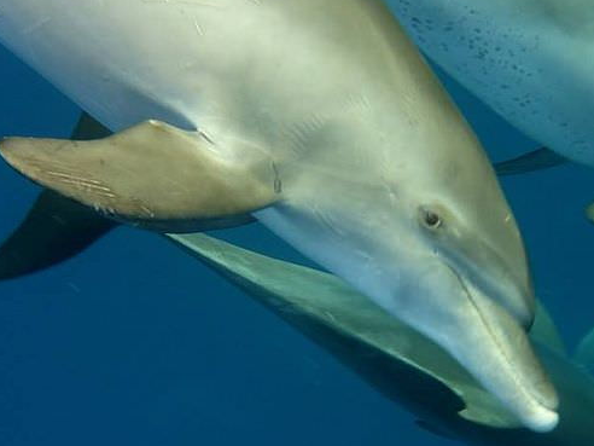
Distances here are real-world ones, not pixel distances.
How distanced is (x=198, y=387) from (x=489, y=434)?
5.49m

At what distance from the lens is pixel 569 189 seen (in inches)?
473

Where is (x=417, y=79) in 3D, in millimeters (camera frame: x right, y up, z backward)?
(380, 455, -3273)

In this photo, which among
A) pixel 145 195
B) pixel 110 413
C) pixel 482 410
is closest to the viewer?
pixel 145 195

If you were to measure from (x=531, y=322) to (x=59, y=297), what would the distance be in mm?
8076

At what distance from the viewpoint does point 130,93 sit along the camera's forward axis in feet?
10.9

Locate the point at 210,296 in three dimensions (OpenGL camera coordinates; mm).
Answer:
(-903, -774, -10971)

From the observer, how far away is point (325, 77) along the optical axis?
3.19 metres

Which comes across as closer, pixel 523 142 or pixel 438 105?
pixel 438 105

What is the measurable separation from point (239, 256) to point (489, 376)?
256 cm

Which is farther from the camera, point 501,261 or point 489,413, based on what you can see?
point 489,413

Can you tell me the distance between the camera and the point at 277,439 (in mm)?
11370

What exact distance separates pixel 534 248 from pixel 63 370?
5.57 m

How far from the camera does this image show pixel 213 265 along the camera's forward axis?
5289mm

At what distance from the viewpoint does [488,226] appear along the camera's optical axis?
10.6 ft

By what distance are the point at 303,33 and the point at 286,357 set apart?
8.39m

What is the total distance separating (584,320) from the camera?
1252cm

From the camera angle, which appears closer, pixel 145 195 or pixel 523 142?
pixel 145 195

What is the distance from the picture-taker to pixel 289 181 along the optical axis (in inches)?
127

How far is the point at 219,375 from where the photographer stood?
36.4 ft

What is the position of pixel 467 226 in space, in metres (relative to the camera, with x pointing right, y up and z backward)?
(0.53, -0.01, -3.21)

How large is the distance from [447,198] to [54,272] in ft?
26.6

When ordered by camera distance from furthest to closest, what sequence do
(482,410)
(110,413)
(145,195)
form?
(110,413) > (482,410) > (145,195)
